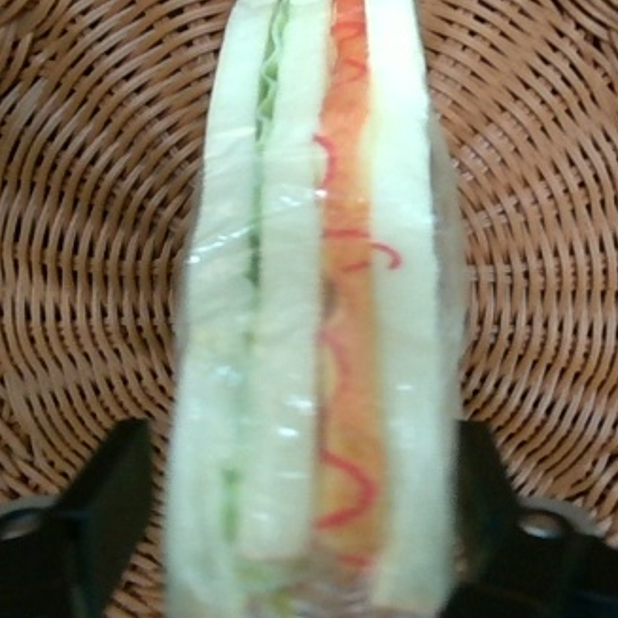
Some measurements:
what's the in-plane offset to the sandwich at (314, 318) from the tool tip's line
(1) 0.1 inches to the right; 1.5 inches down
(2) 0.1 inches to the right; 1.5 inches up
2
